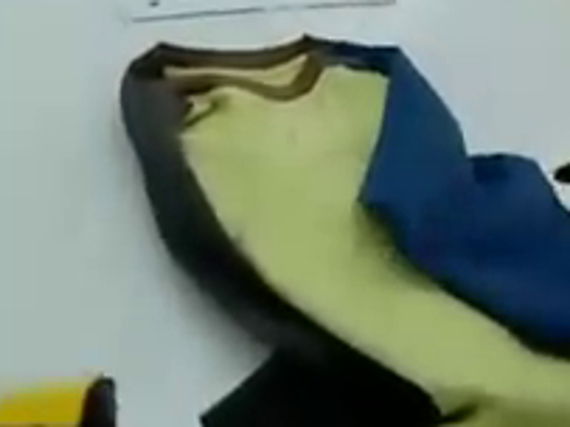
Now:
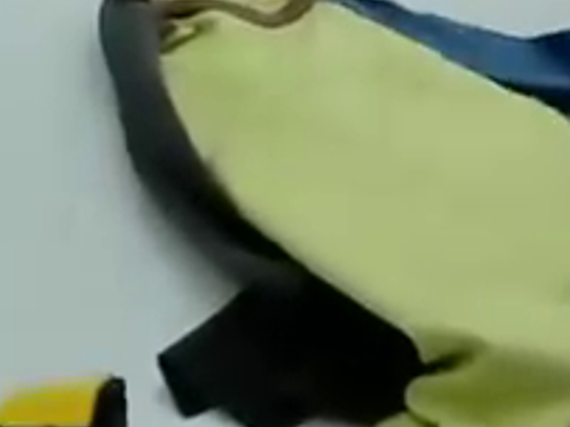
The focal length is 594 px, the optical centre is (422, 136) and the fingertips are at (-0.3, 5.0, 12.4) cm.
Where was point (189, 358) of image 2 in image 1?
[227, 417]
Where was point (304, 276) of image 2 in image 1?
[328, 341]
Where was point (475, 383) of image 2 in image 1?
out of view
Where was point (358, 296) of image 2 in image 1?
[378, 357]
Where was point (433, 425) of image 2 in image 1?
out of view
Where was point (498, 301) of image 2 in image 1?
[506, 357]
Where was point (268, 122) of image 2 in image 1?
[285, 195]
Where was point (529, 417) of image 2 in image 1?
out of view
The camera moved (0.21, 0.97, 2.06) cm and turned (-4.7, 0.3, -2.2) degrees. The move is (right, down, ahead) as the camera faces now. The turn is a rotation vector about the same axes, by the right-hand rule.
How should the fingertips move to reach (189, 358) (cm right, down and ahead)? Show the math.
In image 1: (227, 417)
Lens distortion: significant, but it mostly cancels in the depth
Without the rotation = (227, 417) rotated by (4.7, -0.3, 2.2) degrees = (221, 353)
Parallax in x = 221 - 189 = 32 px
Pixels from centre = 221 - 422 = -201 px
Depth = (focal length * move right - pixels from centre * move ahead) / parallax = (594 * 0.21 - (-201) * 2.06) / 32 = (124.74 - (-414.06)) / 32 = 538.8 / 32 = 16.8 cm
Right of the camera ≈ -7.4 cm
Down from the camera ≈ 7.0 cm
Offset = (right, down, depth) - fingertips = (-7.4, 7.0, 16.8) - (-0.3, 5.0, 12.4) = (-7.1, 2.0, 4.4) cm
Would closing now pinch that exact spot? no
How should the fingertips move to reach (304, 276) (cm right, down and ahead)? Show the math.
In image 1: (328, 341)
Lens distortion: too large to triangulate
Estimated depth ≈ 20.1 cm
Right of the camera ≈ -4.1 cm
Down from the camera ≈ 4.9 cm
Offset = (right, down, depth) - fingertips = (-4.1, 4.9, 20.1) - (-0.3, 5.0, 12.4) = (-3.8, -0.1, 7.7) cm
Would closing now pinch that exact spot? no
